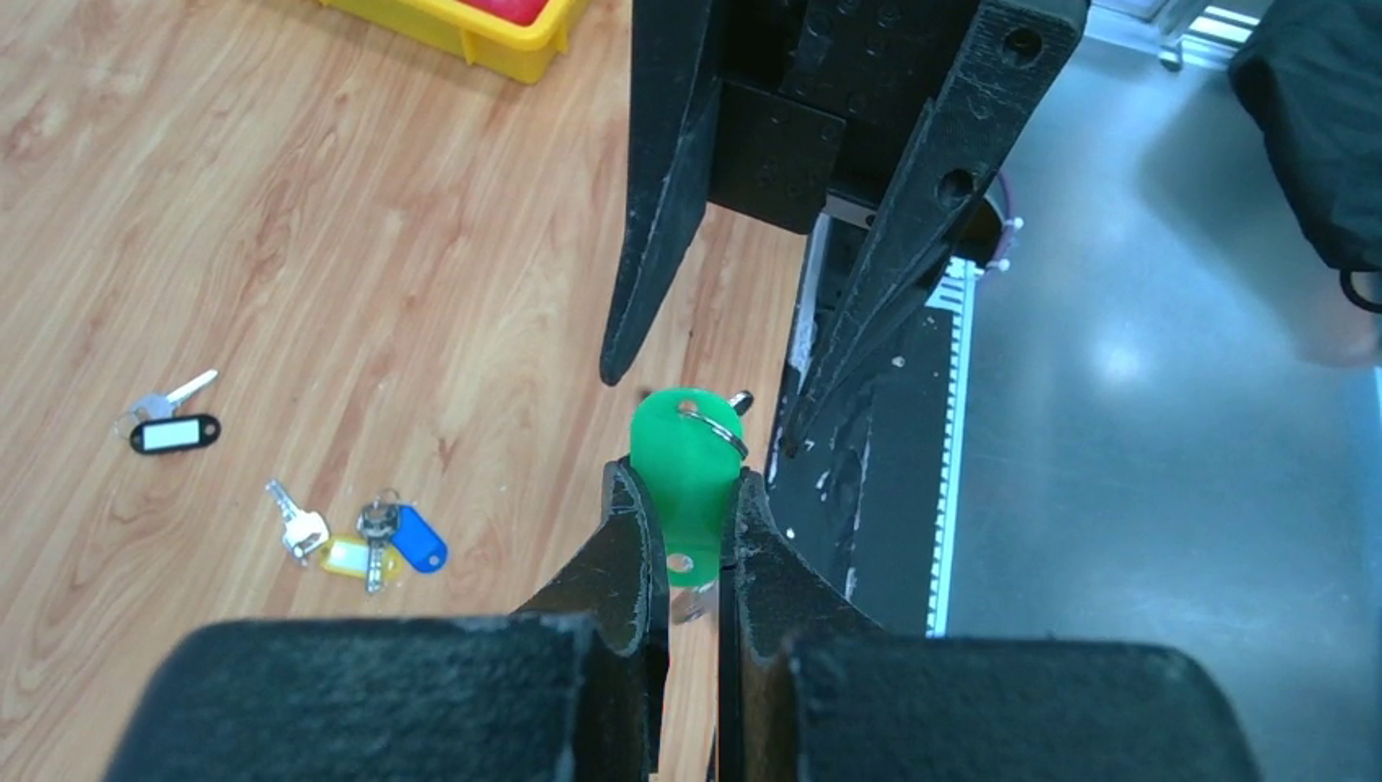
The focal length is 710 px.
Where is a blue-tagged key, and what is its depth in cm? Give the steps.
Position in the image: (419, 544)
Endpoints: (399, 522), (439, 567)
Apparent size = √((439 - 399)² + (567 - 522)²) = 60 px
Real size ≈ 3.7 cm
Distance = focal length × real size / apparent size = 710 × 3.7 / 60 = 43.8 cm
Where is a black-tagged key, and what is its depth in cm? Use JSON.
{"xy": [184, 432], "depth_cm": 42.7}
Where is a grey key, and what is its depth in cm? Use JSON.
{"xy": [377, 525], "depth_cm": 42.2}
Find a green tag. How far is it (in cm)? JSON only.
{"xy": [683, 456], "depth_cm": 12.6}
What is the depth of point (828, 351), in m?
0.18
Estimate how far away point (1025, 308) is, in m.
0.54
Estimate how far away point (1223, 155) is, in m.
0.62
